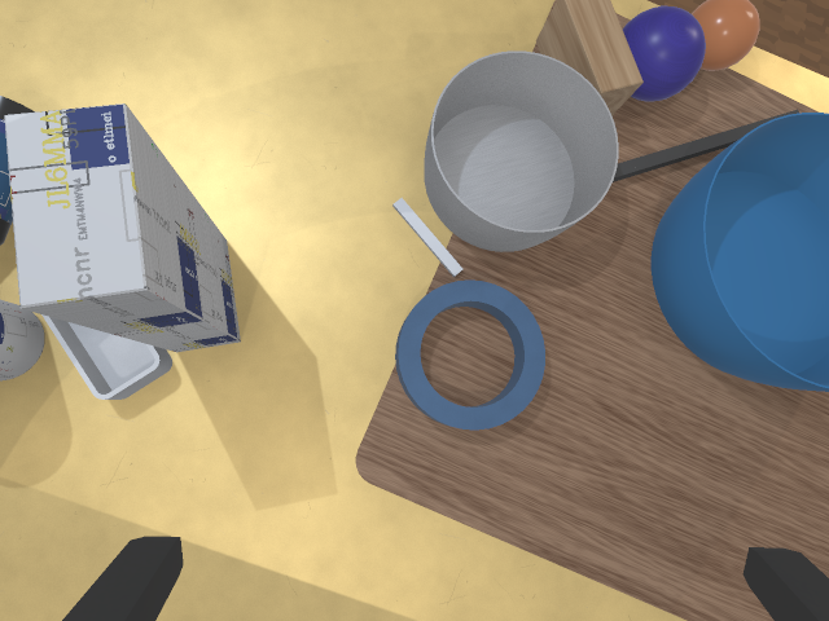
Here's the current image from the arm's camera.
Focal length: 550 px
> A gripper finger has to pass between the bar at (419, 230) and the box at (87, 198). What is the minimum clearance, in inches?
Approx. 5.0 inches
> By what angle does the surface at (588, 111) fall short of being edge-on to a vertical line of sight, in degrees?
Approx. 2°
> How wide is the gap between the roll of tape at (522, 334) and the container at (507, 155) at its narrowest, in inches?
Approx. 1.1 inches
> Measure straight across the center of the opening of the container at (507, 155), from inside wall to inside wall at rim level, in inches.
Approx. 5.1 inches
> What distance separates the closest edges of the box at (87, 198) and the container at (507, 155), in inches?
Approx. 6.0 inches
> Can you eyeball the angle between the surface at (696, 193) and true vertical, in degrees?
Approx. 2°
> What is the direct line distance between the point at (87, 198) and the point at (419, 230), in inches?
Approx. 9.8 inches
